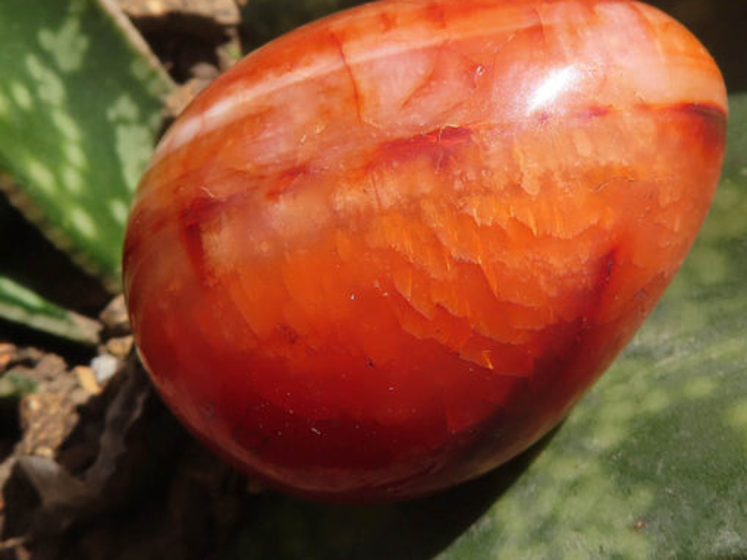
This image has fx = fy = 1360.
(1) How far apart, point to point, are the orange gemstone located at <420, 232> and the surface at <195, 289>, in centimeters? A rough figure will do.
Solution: Looks like 2 centimeters.
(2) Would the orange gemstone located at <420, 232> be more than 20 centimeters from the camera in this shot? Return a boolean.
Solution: false
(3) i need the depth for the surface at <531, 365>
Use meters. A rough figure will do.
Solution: 0.12 meters, roughly.
